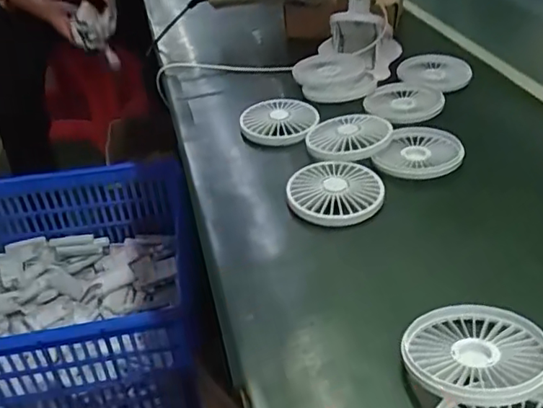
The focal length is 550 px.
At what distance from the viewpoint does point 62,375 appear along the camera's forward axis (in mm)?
910

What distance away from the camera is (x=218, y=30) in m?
0.876

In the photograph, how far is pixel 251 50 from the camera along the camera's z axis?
0.929 metres

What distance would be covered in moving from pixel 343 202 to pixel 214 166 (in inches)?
5.94

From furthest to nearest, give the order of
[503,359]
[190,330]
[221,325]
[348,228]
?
[190,330]
[348,228]
[221,325]
[503,359]

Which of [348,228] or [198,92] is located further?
[198,92]

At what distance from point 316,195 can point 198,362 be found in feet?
1.825

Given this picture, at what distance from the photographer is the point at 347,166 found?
531mm

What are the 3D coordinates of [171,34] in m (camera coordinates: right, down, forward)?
(-0.164, -0.278, 0.903)

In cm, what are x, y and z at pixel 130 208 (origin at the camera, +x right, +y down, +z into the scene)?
(-31.4, 1.0, 122.3)

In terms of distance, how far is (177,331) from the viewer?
2.989 ft

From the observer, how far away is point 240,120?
62.9 centimetres

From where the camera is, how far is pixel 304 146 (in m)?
0.589

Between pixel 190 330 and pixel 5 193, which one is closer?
pixel 190 330

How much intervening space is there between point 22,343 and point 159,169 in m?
0.479

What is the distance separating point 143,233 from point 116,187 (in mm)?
127

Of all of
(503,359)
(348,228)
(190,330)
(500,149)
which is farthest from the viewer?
(190,330)

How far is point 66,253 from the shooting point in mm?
1174

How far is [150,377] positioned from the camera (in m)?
0.945

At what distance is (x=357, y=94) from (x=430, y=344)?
378 millimetres

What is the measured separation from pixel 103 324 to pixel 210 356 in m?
0.199

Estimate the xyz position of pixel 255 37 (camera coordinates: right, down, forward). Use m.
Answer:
(-0.026, -0.276, 0.909)

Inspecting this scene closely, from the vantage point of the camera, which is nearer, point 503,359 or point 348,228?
point 503,359
